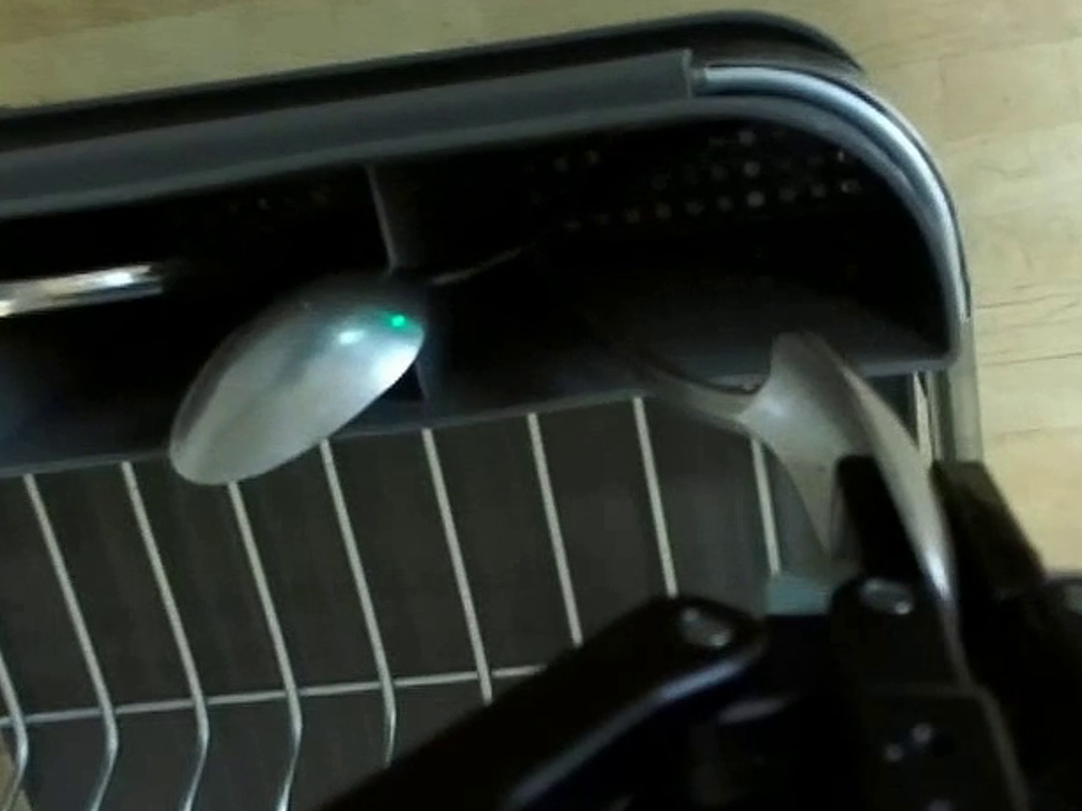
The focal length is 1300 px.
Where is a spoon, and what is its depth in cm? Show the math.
Pixel: (319, 356)
Endpoints: (173, 465), (418, 282)
Span in the image = √((418 − 173)² + (465 − 282)²) = 306 px
True span ≈ 5.6 cm
Distance from the camera = focal length × true span / span in the image = 1300 × 5.6 / 306 = 23.8 cm
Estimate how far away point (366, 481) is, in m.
0.372
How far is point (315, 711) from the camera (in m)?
0.398
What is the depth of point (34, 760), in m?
0.412
